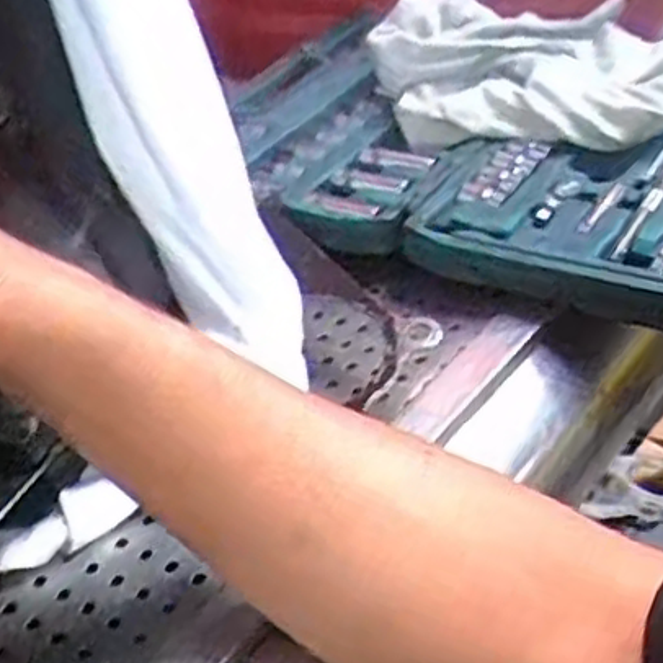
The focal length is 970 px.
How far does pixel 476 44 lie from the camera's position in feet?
1.879

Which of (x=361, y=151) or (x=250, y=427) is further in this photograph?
(x=361, y=151)

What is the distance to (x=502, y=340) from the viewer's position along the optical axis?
1.592 feet

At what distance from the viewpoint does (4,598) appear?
40.1 cm

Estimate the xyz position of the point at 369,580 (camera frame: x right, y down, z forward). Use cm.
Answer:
(1.3, 8.4, 32.5)

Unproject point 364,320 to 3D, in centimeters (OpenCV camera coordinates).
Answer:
(1.8, -0.5, 51.1)

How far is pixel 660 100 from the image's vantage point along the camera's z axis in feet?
1.883

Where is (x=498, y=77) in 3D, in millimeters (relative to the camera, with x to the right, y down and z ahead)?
(99, -149, 580)

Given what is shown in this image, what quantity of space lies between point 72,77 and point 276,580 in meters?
0.209

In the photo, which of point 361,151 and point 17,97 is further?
point 361,151

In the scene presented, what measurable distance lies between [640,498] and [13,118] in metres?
0.726

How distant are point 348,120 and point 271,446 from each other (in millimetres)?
362

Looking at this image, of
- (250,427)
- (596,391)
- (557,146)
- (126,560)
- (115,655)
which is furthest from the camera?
(557,146)

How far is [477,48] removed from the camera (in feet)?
1.883

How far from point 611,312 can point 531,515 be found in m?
0.193

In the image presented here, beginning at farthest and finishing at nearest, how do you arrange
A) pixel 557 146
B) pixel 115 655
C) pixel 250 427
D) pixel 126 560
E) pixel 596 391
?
pixel 557 146 → pixel 596 391 → pixel 126 560 → pixel 115 655 → pixel 250 427

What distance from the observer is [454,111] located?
57.8cm

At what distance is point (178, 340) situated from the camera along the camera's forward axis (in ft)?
1.035

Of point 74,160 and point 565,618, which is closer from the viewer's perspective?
point 565,618

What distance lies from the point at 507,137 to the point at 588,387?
0.514 feet

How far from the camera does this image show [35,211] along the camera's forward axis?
1.381 feet

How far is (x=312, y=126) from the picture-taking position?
625 millimetres
